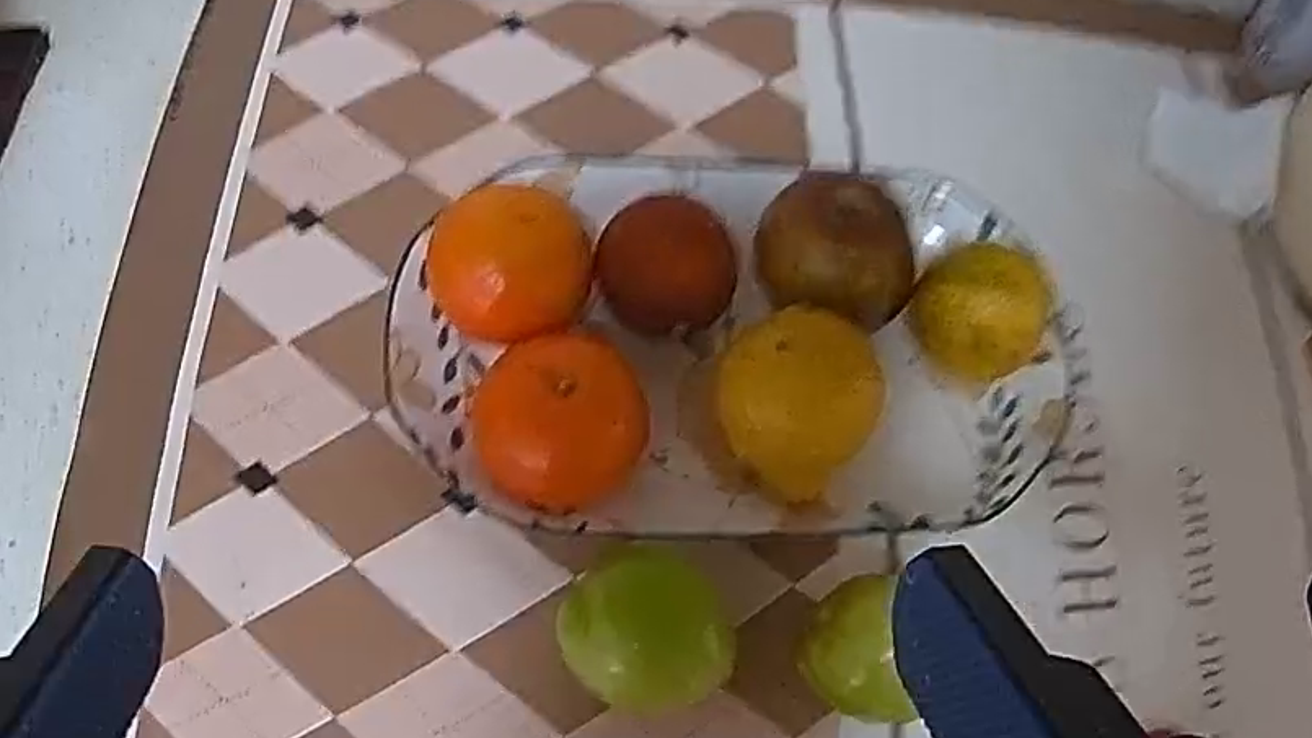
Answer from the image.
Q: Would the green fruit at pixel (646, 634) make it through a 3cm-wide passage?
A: no
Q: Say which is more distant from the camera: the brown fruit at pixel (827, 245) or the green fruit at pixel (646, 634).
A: the brown fruit
